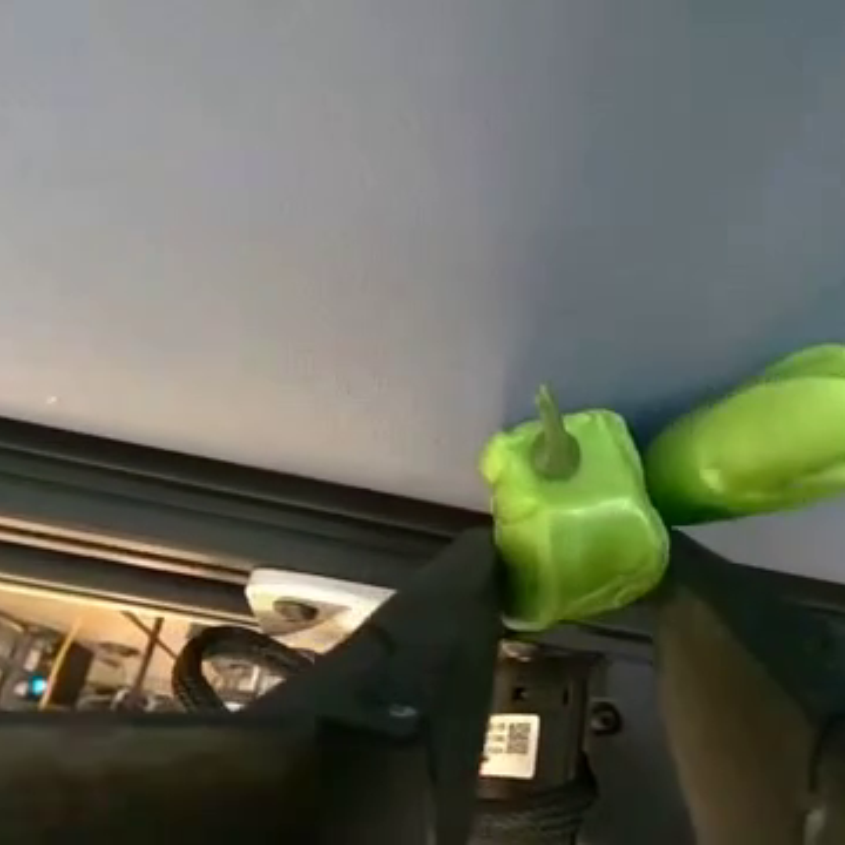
**Question:** From the viewpoint of someone looking back toward the camera, is the green bell pepper at pixel (571, 510) left of the green chili pepper at pixel (782, 435)?
**Answer:** No

**Question:** Is the list [the green chili pepper at pixel (782, 435), the green bell pepper at pixel (571, 510)] already sorted by image x from largest to smallest, with x growing rightward?
**Answer:** Yes

